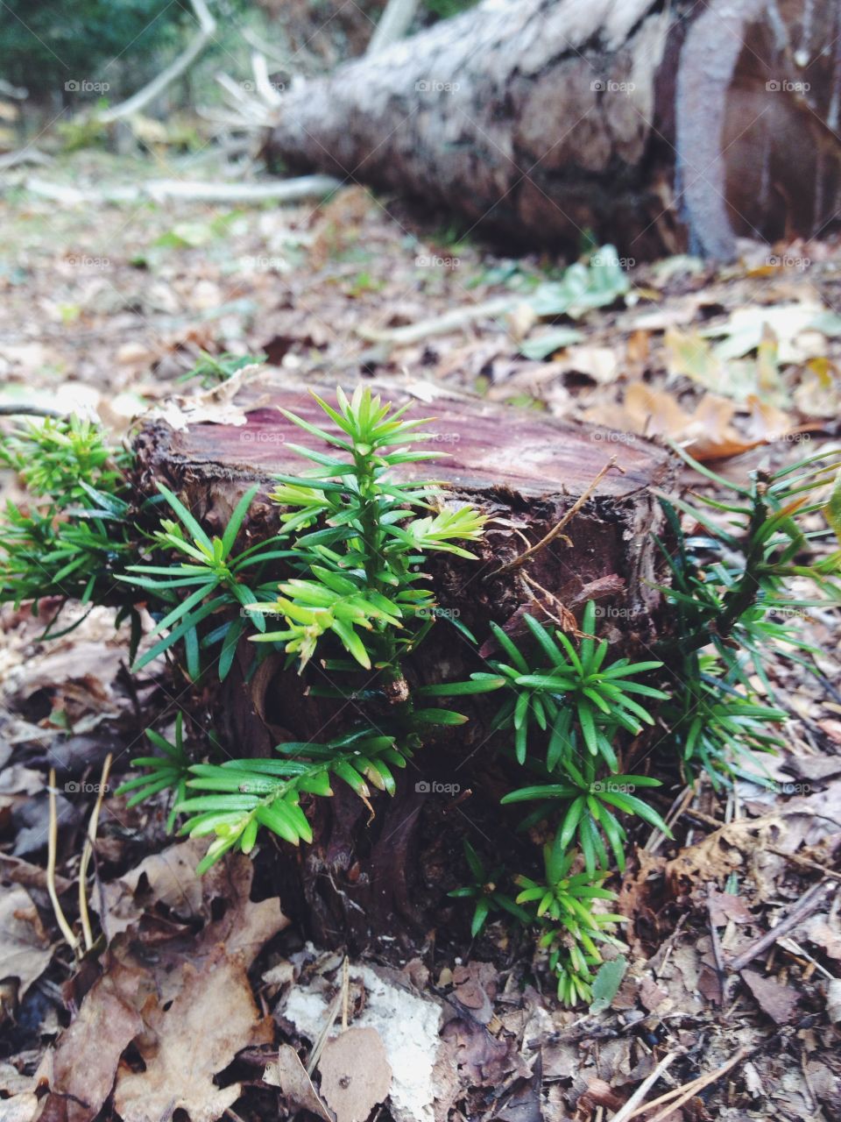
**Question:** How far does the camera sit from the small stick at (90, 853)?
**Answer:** Roughly 13.3in.

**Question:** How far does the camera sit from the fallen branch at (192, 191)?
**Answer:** Roughly 47.0in.

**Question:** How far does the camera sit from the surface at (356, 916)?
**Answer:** Roughly 11.4in.

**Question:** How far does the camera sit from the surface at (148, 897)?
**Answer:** Roughly 12.3in.

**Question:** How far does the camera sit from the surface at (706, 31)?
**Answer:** Roughly 22.7in.

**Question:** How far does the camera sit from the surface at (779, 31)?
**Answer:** Roughly 23.1in.

